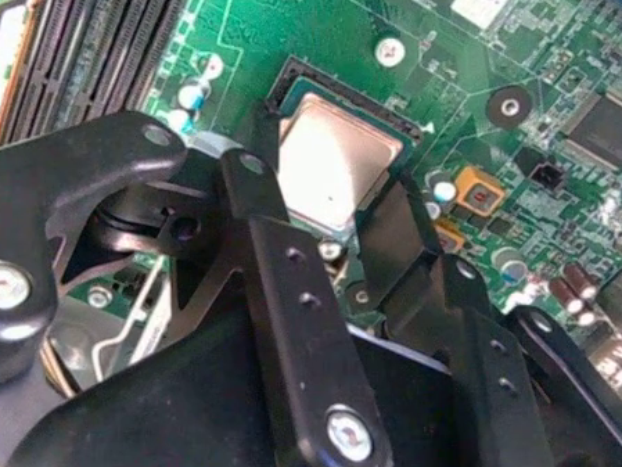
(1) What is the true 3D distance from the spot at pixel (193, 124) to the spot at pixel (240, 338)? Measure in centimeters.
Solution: The spot at pixel (193, 124) and the spot at pixel (240, 338) sit about 8.8 centimeters from each other.
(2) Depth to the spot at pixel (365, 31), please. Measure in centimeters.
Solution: The distance between the lens and the spot at pixel (365, 31) is 13.8 centimeters.
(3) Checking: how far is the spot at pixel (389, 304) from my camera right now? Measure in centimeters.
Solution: The camera sees the spot at pixel (389, 304) at a depth of 12.9 centimeters.
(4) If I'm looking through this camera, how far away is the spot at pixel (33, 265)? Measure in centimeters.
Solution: The picture puts the spot at pixel (33, 265) at a depth of 6.8 centimeters.
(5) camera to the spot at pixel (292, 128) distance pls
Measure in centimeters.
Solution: Relative to the camera, the spot at pixel (292, 128) sits at a depth of 14.0 centimeters.
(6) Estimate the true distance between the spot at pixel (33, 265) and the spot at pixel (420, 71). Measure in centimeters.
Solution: The Euclidean distance from the spot at pixel (33, 265) to the spot at pixel (420, 71) measures 11.0 centimeters.
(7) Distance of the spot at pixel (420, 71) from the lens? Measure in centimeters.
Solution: The spot at pixel (420, 71) appears at a camera distance of 14.4 centimeters.
